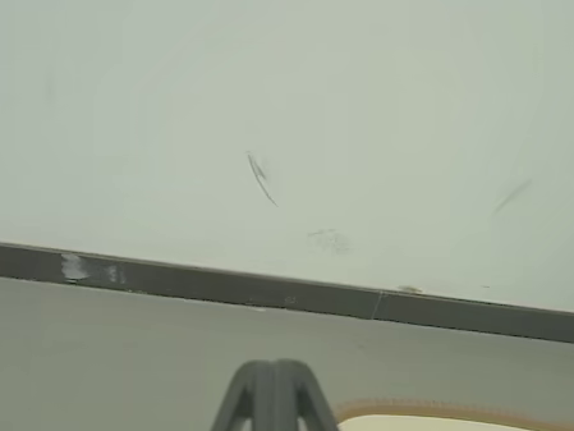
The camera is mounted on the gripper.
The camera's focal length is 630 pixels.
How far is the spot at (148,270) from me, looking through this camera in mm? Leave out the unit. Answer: 683
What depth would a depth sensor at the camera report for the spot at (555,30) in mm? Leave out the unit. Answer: 523
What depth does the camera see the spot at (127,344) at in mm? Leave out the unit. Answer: 632
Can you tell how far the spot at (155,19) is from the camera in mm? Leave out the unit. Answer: 524
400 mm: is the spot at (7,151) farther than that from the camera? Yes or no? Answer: yes
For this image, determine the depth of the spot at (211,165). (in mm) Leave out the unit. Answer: 607
